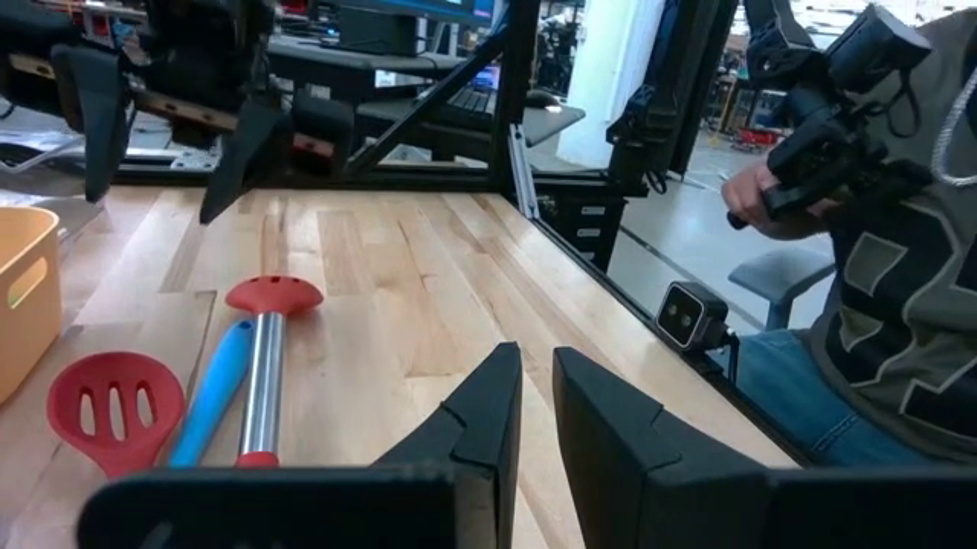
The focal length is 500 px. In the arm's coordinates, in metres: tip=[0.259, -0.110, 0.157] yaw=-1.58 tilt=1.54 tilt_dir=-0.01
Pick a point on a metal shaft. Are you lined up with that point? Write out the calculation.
Metal shaft: at (260, 432)
Spot straight below the gripper: below the image
Gap right in the image ≈ -0.114 m
Gap up in the image ≈ 0.113 m
Image right, in the arm's axes = (cos(yaw), sin(yaw)) = (cos(-1.58), sin(-1.58)) = (-0.009, -1.000)
Image up, in the arm's axes = (-sin(yaw), cos(yaw)) = (1.000, -0.009)
Move = gap right × image right + gap up × image up = -0.114 × (-0.009, -1.000) + 0.113 × (1.000, -0.009) = (0.114, 0.113) m
New position = tip + move = (0.259, -0.110) + (0.114, 0.113) = (0.373, 0.003) m
Length of the move = √(0.114² + 0.113²) = 0.161 m
Lined up (within 0.02 m)? 0.161 ≥ 0.02, so no
